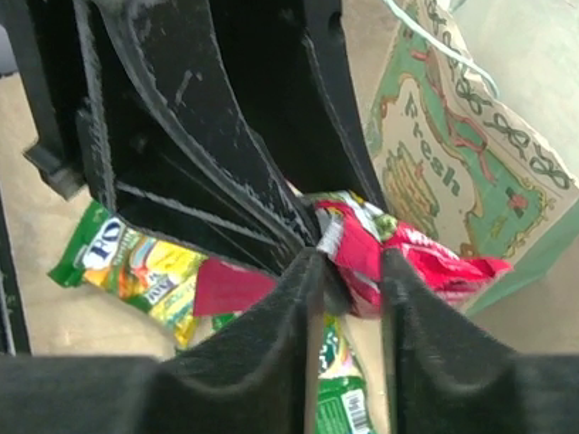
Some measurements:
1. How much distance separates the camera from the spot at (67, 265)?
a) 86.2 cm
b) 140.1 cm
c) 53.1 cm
c) 53.1 cm
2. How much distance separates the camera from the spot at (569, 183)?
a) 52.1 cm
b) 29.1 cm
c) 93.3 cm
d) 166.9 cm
b) 29.1 cm
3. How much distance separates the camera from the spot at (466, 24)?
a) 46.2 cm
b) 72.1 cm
a) 46.2 cm
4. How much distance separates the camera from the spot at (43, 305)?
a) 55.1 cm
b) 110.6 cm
a) 55.1 cm
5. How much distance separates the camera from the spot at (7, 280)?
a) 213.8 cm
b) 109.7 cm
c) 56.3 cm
c) 56.3 cm
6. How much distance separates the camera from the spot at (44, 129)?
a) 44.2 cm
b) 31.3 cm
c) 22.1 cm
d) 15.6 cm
d) 15.6 cm
